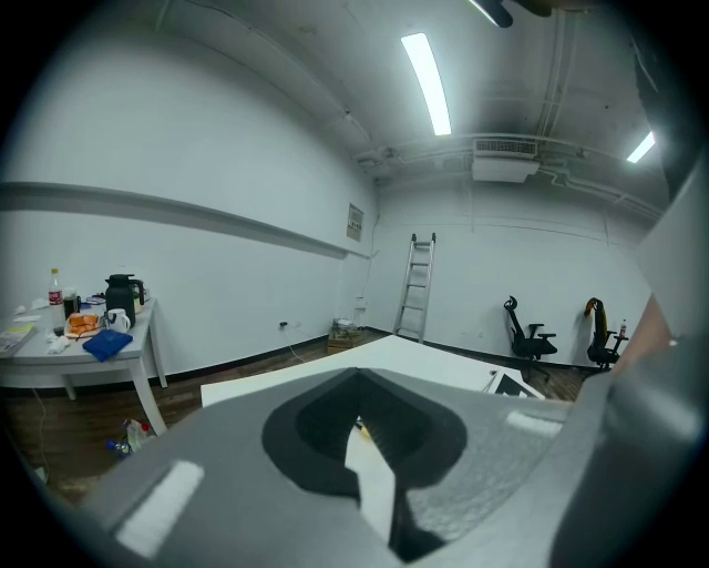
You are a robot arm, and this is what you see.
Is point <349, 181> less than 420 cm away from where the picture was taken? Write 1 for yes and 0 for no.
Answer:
1
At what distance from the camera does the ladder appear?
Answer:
About 261 cm.
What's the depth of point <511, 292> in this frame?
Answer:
About 190 cm.
